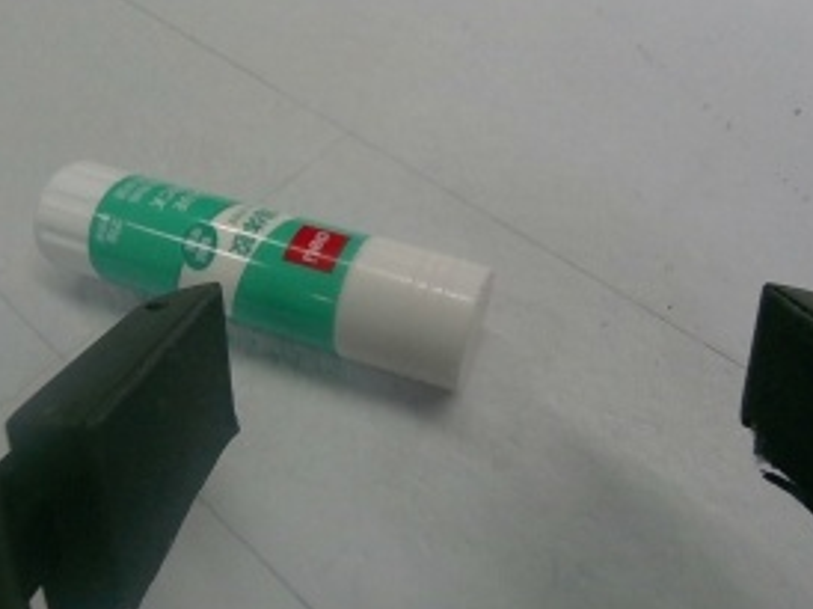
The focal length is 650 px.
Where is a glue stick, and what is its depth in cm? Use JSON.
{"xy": [372, 298], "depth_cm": 12.4}
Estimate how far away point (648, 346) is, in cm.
14.5
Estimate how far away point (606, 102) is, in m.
0.190
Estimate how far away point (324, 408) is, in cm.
13.5
